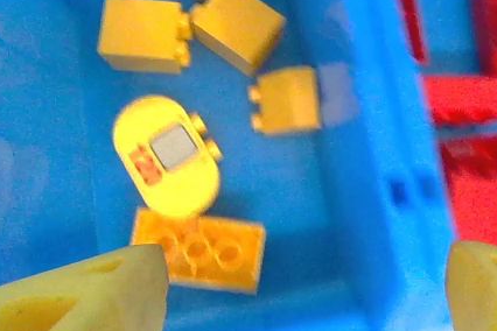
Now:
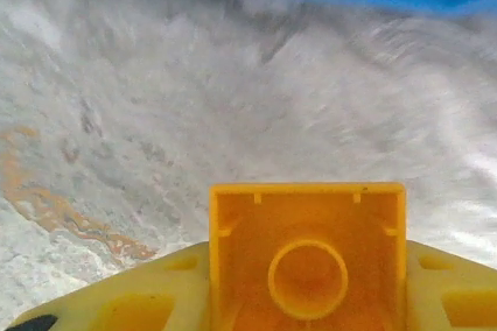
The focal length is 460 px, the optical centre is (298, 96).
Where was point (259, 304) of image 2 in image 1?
out of view
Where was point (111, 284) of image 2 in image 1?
on the gripper
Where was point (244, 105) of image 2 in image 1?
out of view
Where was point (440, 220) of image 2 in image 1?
out of view
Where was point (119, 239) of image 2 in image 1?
out of view
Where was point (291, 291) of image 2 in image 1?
out of view
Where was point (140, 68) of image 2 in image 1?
out of view
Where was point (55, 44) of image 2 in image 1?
out of view
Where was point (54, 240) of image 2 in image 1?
out of view
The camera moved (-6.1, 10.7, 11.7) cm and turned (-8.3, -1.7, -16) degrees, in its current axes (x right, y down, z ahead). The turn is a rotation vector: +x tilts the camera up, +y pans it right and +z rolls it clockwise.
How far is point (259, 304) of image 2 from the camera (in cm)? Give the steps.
Match in image 1: out of view, so can't triangulate
Estimated depth ≈ 8.4 cm
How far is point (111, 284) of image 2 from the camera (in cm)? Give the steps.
Match in image 1: it moves with the camera, so can't triangulate
Estimated depth ≈ 7.2 cm
